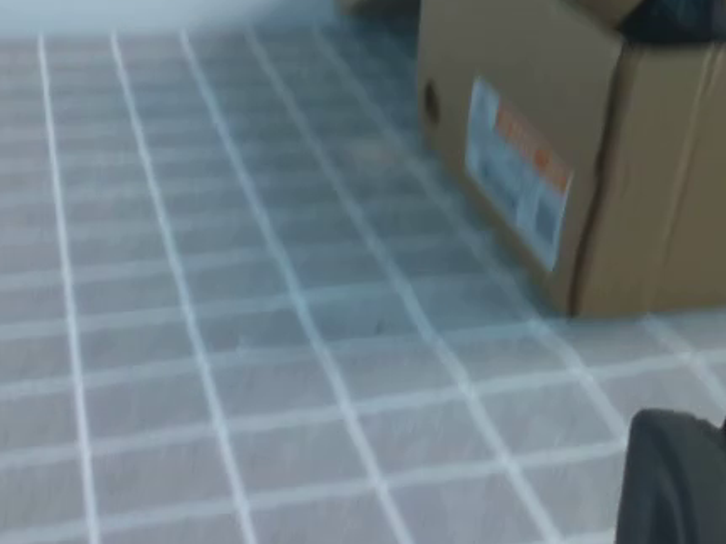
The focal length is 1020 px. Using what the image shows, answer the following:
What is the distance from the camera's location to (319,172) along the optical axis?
550 mm

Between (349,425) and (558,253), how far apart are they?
12.5 centimetres

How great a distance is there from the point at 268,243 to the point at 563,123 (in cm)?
14.8

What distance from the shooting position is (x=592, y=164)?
401 mm

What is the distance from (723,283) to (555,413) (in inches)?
4.45

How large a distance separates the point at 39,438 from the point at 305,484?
9.7 centimetres

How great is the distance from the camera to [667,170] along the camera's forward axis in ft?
1.33

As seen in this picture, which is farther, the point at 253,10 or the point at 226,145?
the point at 253,10

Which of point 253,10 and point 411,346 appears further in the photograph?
point 253,10

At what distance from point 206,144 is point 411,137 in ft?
0.39

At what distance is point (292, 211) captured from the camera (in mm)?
512

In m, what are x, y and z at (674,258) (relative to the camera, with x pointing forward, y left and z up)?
(0.434, -0.129, 0.006)

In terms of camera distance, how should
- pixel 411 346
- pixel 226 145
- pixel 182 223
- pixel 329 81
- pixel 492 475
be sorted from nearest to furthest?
pixel 492 475
pixel 411 346
pixel 182 223
pixel 226 145
pixel 329 81

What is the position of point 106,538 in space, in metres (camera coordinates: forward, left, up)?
(0.321, 0.081, -0.084)

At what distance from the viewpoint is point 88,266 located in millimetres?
456

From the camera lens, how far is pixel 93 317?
0.42 m

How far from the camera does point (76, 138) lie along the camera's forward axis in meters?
0.57

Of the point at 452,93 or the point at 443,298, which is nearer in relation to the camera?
the point at 443,298

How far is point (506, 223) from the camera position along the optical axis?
48.5 cm

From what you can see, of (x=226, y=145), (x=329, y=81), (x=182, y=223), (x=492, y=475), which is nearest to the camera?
(x=492, y=475)

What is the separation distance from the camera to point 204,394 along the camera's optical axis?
0.38 m

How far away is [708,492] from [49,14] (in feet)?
2.24

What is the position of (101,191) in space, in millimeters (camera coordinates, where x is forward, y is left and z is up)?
(517, 133, 41)
